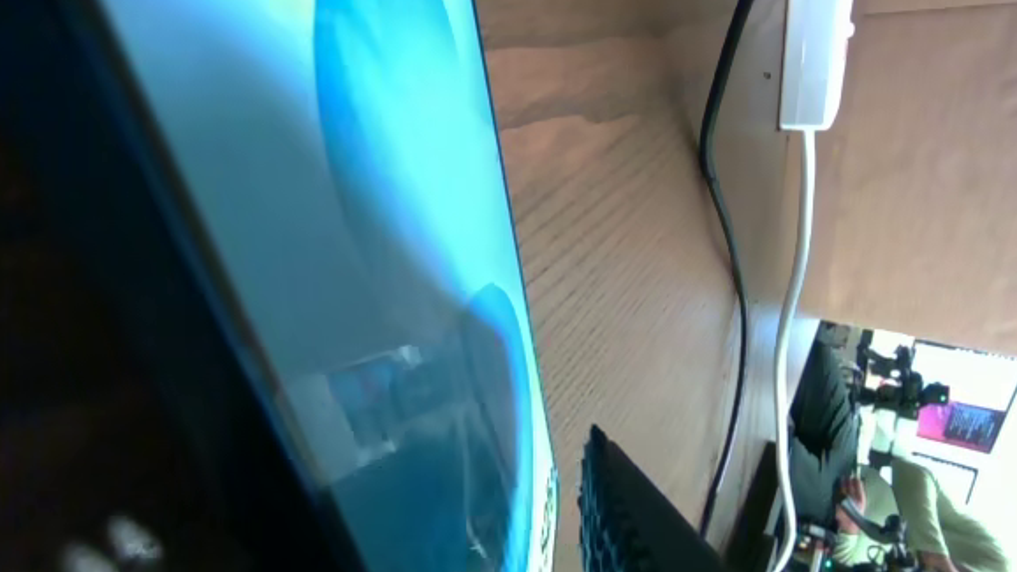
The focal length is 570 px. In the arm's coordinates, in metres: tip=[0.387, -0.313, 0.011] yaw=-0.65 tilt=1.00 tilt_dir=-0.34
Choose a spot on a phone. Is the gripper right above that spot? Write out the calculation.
Phone: pixel (393, 217)
Where the gripper would land: (487, 469)
Offset right in the image ≈ -0.019 m
Offset up in the image ≈ 0.043 m
Image right, in the arm's axes = (cos(yaw), sin(yaw)) = (cos(-0.65), sin(-0.65)) = (0.796, -0.605)
Image up, in the arm's axes = (-sin(yaw), cos(yaw)) = (0.605, 0.796)
Move = offset right × image right + offset up × image up = -0.019 × (0.796, -0.605) + 0.043 × (0.605, 0.796) = (0.011, 0.046) m
Goal = tip + move = (0.387, -0.313) + (0.011, 0.046) = (0.398, -0.267) m
Length of the move = √(0.011² + 0.046²) = 0.047 m
Lined up (within 0.02 m)? 0.047 ≥ 0.02, so no
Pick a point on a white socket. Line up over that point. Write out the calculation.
White socket: pixel (819, 41)
Where the gripper would land: (487, 469)
Offset right in the image ≈ 0.281 m
Offset up in the image ≈ 0.112 m
Image right, in the arm's axes = (cos(yaw), sin(yaw)) = (cos(-0.65), sin(-0.65)) = (0.796, -0.605)
Image up, in the arm's axes = (-sin(yaw), cos(yaw)) = (0.605, 0.796)
Move = offset right × image right + offset up × image up = 0.281 × (0.796, -0.605) + 0.112 × (0.605, 0.796) = (0.291, -0.081) m
Goal = tip + move = (0.387, -0.313) + (0.291, -0.081) = (0.678, -0.394) m
Length of the move = √(0.291² + (-0.081)²) = 0.302 m
Lined up to begin with (within 0.02 m)? 0.302 ≥ 0.02, so no
